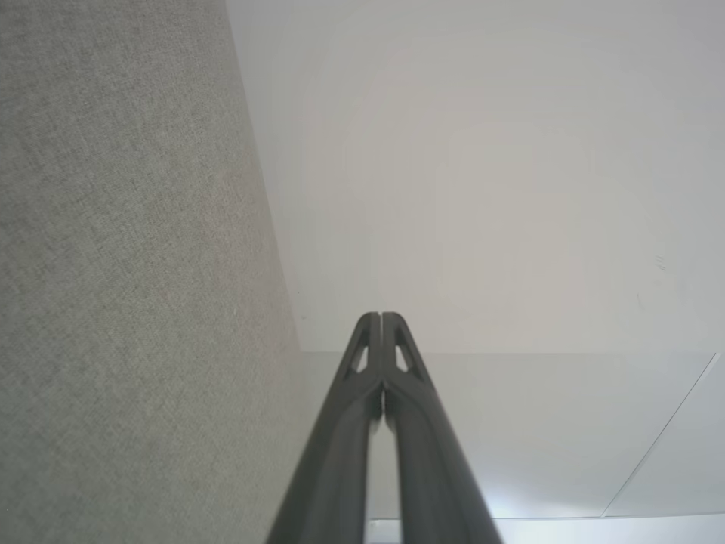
### From where the camera is, is the spot at pixel (291,42) the more distant one compared to the spot at pixel (102,508)?
Yes.

### From where the camera is, is the spot at pixel (33,169) the more distant one compared to the spot at pixel (533,73)?
No.

### From where the camera is, is the spot at pixel (66,113) the more distant one compared to the spot at pixel (112,523)?
No.

### The spot at pixel (41,245) is how far from the camera (cm)? Round it. Write numbers in words.
Fourteen centimetres.

### Distance of the spot at pixel (533,73) relative to the spot at pixel (41,245) (cm)? Round it. Write numbers in words.
Fifty-three centimetres.

